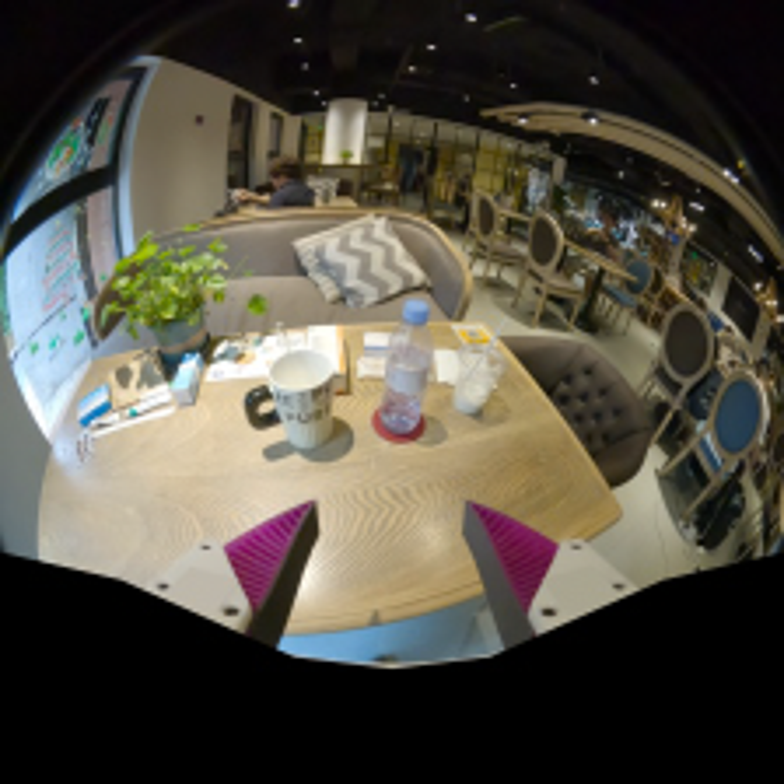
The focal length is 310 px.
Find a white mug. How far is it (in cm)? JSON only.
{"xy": [302, 418], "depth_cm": 39.7}
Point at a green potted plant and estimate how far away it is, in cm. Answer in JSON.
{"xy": [166, 288], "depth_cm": 42.6}
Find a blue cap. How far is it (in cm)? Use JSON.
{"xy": [414, 313], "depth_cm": 36.7}
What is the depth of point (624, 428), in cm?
69.8
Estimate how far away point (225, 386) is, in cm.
52.8
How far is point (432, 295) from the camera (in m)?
1.393
